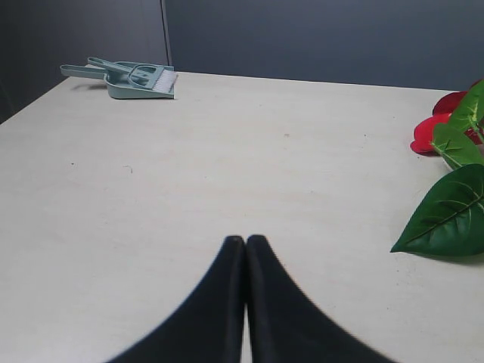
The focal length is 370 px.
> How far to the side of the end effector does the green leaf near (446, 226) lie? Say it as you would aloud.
seven inches right
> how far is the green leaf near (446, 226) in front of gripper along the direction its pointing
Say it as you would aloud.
seven inches
